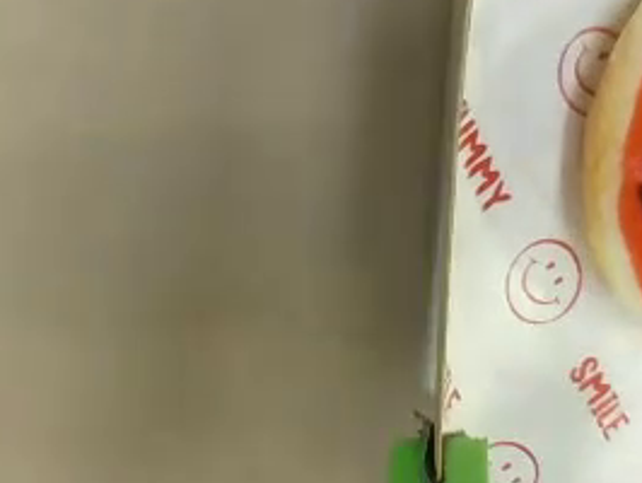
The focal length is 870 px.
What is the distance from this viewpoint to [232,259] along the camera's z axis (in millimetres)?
244

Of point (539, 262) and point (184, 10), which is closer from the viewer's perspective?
point (539, 262)

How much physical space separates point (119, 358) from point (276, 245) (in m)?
0.06

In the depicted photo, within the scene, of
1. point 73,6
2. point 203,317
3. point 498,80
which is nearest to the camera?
point 498,80

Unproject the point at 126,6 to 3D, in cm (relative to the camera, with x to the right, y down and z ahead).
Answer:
(-5.3, -6.3, 22.7)

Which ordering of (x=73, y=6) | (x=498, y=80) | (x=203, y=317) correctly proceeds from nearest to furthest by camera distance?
(x=498, y=80)
(x=73, y=6)
(x=203, y=317)

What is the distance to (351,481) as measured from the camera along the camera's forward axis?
0.26 metres

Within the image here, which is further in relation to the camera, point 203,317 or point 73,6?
point 203,317

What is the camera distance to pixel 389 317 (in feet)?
0.82

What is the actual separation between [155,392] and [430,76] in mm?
120

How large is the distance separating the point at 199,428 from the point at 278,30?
11.7cm

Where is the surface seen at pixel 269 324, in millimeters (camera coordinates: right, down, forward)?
(-15, 24, 249)

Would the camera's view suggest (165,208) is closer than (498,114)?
No

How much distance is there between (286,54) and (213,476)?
0.13 m

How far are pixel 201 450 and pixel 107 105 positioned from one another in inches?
4.09

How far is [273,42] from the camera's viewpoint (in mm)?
232

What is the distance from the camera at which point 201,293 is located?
0.804 feet

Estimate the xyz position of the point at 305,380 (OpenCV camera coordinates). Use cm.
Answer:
(-0.5, 4.0, 25.3)

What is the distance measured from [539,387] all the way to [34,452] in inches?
6.02

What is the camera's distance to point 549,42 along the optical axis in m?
0.18

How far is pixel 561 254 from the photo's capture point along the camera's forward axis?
18.6 centimetres

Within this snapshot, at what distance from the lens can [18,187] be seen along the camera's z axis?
0.23m

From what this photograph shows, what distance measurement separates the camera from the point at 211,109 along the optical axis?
0.23 metres
